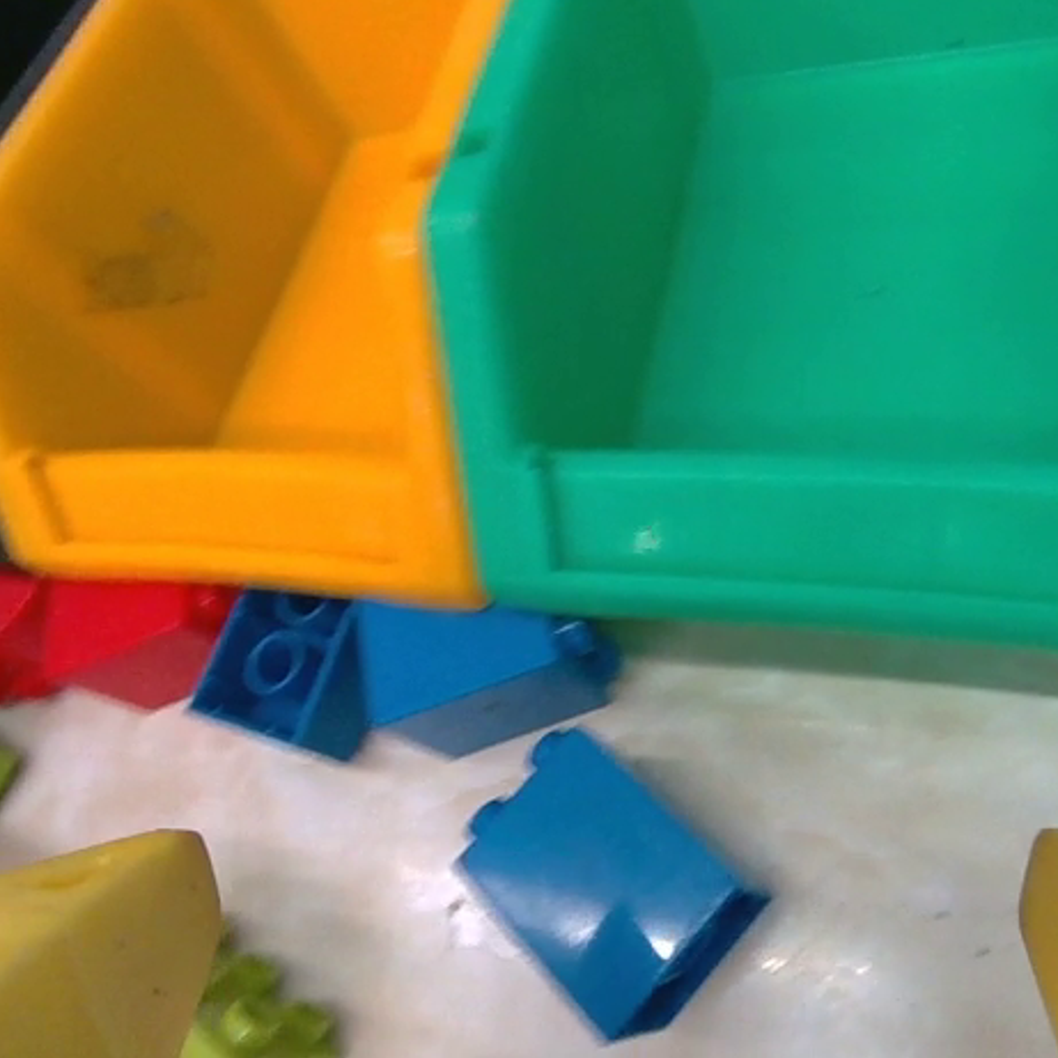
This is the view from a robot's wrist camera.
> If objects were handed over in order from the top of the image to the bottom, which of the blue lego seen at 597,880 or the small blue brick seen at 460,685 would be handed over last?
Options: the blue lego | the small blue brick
the blue lego
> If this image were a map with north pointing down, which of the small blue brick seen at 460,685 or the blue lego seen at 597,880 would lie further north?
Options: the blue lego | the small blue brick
the blue lego
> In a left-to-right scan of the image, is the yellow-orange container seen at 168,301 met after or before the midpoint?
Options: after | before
before
